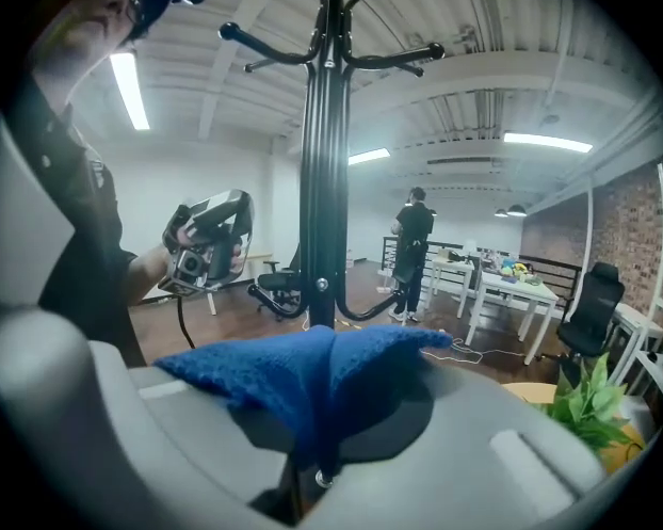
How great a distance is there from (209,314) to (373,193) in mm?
5076

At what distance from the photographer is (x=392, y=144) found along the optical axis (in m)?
2.798

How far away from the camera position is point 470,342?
140.0 centimetres

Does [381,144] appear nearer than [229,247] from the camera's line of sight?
No

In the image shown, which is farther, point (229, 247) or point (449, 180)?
point (449, 180)

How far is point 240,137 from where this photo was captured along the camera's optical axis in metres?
2.263

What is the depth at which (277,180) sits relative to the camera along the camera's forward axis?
291.9 cm

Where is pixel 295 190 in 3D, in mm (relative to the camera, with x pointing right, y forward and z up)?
(-773, 3234, 1596)

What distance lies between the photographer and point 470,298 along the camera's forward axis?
255.7 centimetres

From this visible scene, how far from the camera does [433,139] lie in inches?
89.15

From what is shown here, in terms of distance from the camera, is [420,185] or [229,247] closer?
[229,247]

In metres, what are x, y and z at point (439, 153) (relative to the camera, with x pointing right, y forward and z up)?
(2.127, 2.406, 2.205)

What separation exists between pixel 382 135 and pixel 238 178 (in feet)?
9.325

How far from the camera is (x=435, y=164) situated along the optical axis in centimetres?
281.5

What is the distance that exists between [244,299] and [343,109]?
9.790 feet

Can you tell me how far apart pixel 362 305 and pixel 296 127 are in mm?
3371

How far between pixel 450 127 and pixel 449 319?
3100 mm

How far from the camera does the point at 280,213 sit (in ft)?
10.350

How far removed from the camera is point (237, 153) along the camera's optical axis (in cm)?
234.6

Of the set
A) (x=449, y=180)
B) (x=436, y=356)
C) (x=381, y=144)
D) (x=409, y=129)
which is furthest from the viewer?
(x=449, y=180)

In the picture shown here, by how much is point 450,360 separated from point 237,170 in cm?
409.9

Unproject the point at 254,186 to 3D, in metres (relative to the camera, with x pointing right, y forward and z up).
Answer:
(-1.486, 2.737, 1.495)

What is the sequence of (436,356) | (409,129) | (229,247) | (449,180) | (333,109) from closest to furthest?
(333,109)
(229,247)
(436,356)
(409,129)
(449,180)
